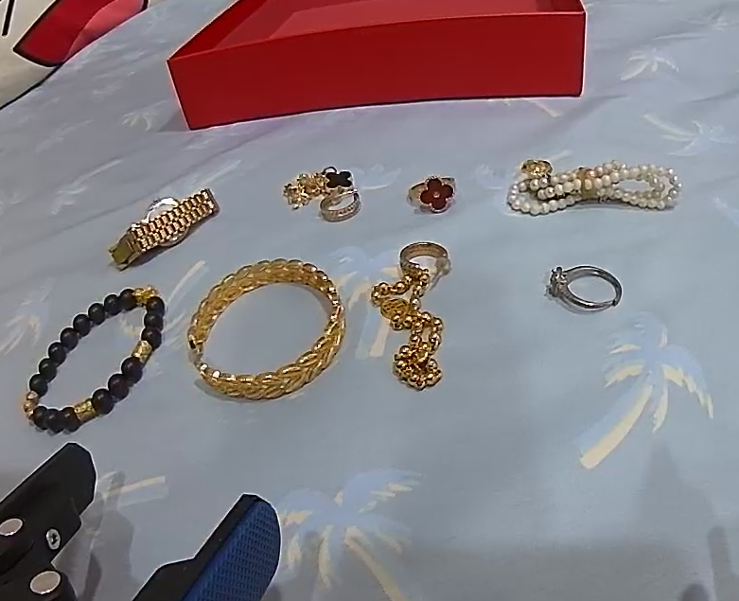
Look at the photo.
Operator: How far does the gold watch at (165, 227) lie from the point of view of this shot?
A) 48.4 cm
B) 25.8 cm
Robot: B)
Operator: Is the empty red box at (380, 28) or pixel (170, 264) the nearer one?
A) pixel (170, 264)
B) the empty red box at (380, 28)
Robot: A)
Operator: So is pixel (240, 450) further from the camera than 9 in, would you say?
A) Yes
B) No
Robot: B)
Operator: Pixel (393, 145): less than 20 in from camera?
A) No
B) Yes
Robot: B)
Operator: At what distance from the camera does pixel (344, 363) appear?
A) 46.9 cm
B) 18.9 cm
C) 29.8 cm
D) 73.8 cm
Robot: B)
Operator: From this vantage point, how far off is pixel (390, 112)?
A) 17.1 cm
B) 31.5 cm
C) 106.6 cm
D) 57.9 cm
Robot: B)
